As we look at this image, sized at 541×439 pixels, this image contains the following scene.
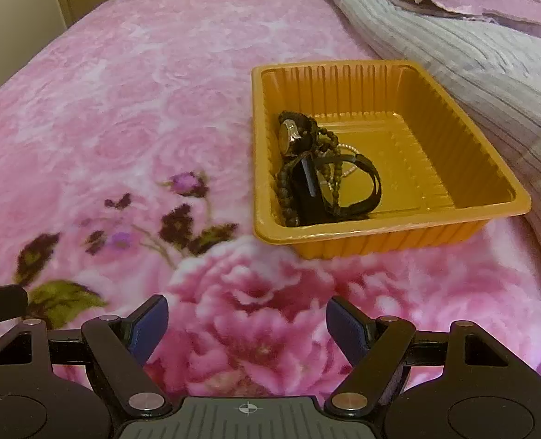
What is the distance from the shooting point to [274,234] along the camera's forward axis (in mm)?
215

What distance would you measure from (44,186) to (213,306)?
0.262 m

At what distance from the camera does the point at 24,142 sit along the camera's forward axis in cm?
41.6

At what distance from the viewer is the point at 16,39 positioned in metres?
1.461

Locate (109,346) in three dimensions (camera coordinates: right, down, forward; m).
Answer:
(-0.038, 0.030, 0.072)

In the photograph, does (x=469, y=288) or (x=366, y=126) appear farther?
(x=366, y=126)

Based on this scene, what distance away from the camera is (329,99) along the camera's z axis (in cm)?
40.1

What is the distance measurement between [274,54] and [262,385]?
54.4 centimetres

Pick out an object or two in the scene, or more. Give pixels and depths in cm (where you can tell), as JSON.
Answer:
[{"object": "striped quilt", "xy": [527, 107], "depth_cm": 24.6}, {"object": "orange tray", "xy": [493, 172], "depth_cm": 24.5}, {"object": "jewelry", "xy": [318, 172]}]

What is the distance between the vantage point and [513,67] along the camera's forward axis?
0.296 metres

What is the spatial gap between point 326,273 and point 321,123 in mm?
212

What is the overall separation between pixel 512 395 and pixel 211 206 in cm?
28.4

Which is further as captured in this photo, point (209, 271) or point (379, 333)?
point (209, 271)

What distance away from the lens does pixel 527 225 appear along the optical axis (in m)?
0.281

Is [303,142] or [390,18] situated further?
[390,18]

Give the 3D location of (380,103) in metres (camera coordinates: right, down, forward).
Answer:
(0.140, -0.145, 0.404)

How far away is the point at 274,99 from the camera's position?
0.394 metres

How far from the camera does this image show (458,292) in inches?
9.57
